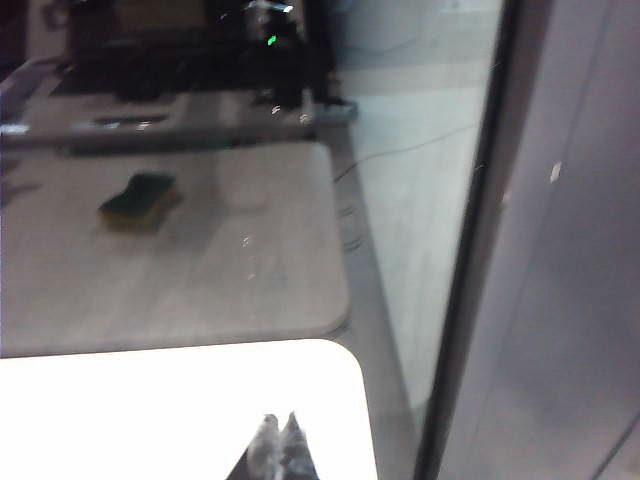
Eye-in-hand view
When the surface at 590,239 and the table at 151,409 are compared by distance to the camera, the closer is the surface at 590,239.
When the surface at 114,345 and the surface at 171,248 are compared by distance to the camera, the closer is the surface at 114,345.
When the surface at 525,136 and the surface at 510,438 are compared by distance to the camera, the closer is the surface at 525,136.
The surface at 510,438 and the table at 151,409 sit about 410 millimetres from each other.
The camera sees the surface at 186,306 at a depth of 531 millimetres.
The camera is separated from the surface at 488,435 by 541 millimetres.
